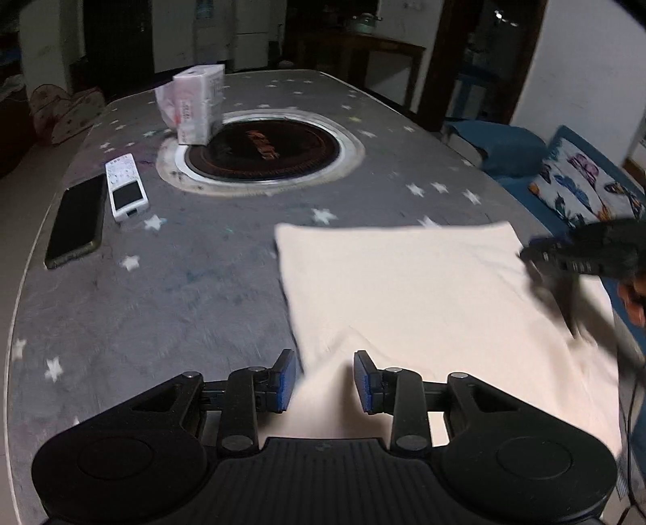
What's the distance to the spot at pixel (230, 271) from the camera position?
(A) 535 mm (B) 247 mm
B
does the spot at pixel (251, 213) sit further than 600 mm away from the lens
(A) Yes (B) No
B
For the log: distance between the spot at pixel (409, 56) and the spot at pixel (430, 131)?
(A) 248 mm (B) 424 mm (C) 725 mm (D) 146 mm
C
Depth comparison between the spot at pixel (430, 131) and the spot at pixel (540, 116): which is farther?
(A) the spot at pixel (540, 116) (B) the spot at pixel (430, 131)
B
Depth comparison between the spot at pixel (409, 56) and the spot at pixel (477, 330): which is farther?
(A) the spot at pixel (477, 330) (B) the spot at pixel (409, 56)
B
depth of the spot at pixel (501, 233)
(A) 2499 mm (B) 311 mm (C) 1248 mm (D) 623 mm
B
